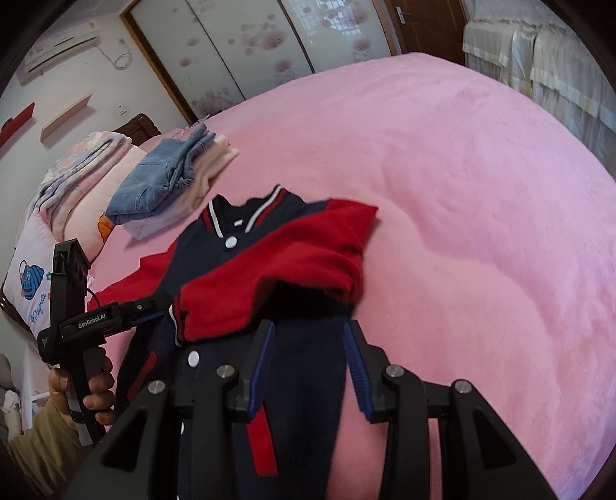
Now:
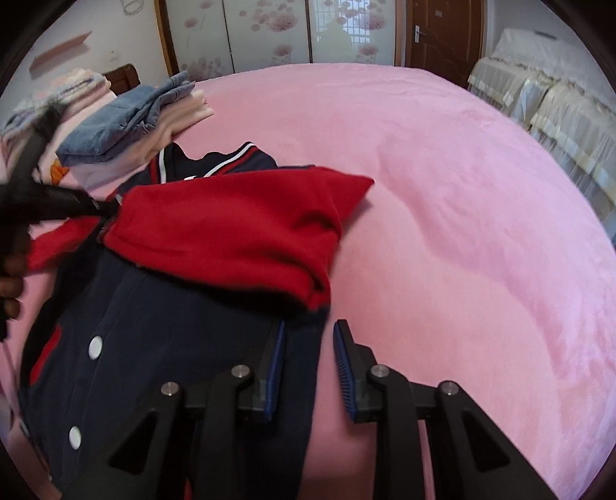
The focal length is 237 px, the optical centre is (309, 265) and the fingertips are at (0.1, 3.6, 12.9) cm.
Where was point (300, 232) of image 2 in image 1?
[330, 264]
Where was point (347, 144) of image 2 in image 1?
[356, 166]
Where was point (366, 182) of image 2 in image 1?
[374, 209]
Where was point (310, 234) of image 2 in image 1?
[338, 263]
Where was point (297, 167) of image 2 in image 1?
[320, 204]
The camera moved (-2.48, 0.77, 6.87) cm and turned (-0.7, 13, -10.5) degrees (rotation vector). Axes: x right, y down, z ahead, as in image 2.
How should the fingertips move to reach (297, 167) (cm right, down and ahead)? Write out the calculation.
Same point in image 1: (320, 204)
Lens distortion: too large to triangulate
Depth by eye: about 19.9 cm
Right of the camera: about -1.1 cm
Down from the camera: about -8.8 cm
From the fingertips = (right, down, depth) - fingertips = (-1.1, -8.8, 19.9) - (0.1, 3.6, 12.9) = (-1.2, -12.4, 7.0) cm
Is that point where the fingertips would close? no
